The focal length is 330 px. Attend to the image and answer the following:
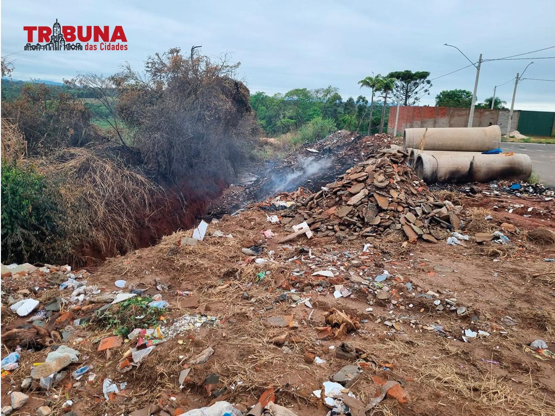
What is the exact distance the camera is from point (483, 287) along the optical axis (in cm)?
424

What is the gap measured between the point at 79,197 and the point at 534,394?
7.60 m

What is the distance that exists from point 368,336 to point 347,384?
78 cm

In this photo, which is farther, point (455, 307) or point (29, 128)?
point (29, 128)

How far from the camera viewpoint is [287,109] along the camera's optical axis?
93.0 feet

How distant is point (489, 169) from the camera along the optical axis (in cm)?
964

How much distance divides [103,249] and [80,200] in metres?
1.13

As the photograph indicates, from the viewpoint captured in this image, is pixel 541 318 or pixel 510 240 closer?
pixel 541 318

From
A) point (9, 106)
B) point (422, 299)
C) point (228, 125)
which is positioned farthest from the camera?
point (228, 125)

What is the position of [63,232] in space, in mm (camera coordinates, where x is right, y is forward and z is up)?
(-3943, 6004, -455)

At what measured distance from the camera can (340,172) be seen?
34.5 ft

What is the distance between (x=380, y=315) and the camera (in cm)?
369

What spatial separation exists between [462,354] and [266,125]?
1031 inches

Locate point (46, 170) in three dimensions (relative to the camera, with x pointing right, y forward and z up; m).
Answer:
(-4.81, 6.82, 0.79)

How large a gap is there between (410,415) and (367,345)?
798 mm

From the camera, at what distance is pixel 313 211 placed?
723 cm

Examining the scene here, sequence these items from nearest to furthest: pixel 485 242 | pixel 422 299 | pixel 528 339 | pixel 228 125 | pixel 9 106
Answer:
pixel 528 339
pixel 422 299
pixel 485 242
pixel 9 106
pixel 228 125

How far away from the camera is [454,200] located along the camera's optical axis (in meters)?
8.11

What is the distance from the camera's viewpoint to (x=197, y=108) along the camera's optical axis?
9.88 metres

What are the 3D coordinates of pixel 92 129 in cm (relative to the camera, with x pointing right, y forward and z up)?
(-508, 898, 216)

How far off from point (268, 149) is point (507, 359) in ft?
53.7

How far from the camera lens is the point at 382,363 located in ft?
9.38

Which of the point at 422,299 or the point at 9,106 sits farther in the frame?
the point at 9,106
